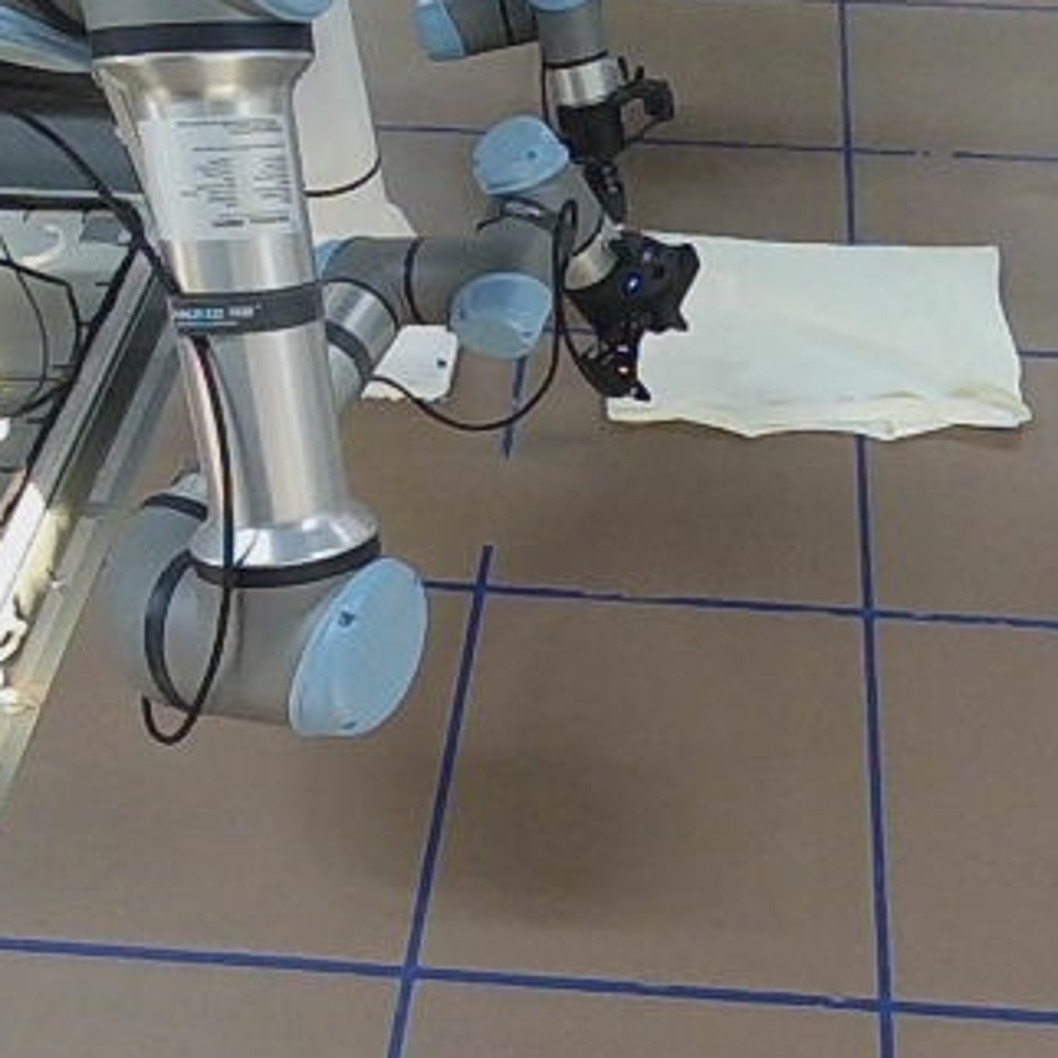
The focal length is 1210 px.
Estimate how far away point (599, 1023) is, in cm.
99.9
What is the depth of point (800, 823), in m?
1.100
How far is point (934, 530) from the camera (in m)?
1.305
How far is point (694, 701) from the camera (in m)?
1.177
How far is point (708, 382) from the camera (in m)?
1.424
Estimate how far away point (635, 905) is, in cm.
105.7
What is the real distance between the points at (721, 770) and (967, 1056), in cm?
32.3
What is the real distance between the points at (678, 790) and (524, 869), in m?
0.158
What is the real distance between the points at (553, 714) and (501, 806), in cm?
10.8
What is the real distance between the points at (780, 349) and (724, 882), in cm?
68.6
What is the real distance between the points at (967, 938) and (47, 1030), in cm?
77.1
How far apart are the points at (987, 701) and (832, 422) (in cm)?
38.7
